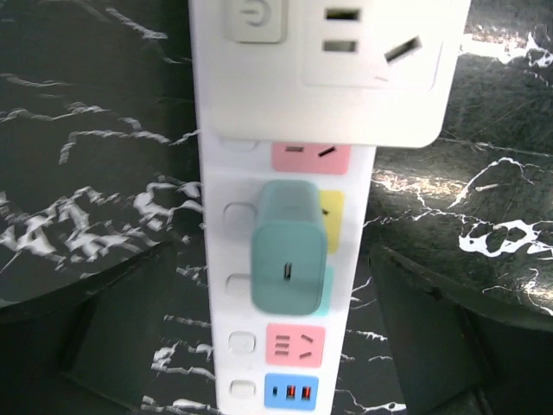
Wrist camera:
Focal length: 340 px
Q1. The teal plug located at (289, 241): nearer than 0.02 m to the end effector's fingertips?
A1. no

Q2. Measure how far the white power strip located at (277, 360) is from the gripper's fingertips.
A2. I'd put it at 91 mm.

